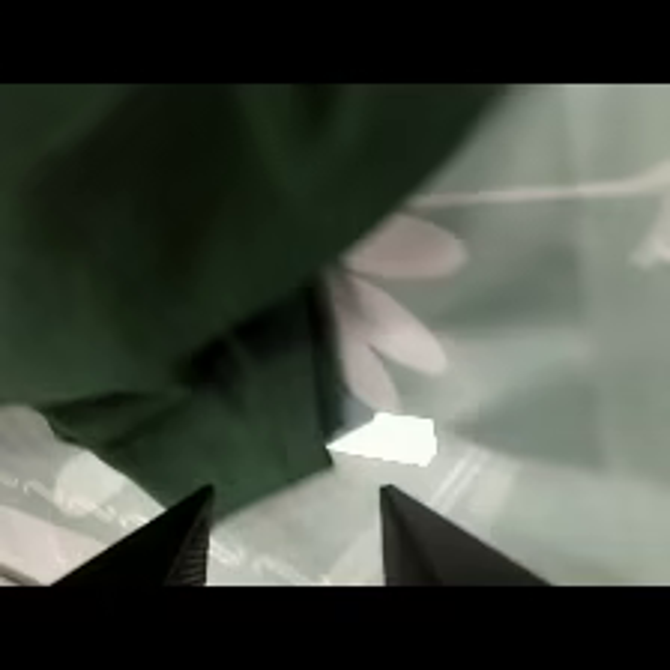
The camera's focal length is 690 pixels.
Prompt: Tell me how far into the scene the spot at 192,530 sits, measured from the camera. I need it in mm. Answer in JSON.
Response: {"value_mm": 164}

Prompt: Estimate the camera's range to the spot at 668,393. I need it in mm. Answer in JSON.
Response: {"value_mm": 147}

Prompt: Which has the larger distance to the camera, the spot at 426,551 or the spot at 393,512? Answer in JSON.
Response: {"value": "spot at 393,512"}

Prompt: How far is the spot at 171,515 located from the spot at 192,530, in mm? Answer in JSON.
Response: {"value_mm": 7}

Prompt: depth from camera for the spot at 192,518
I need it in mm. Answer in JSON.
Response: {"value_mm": 166}

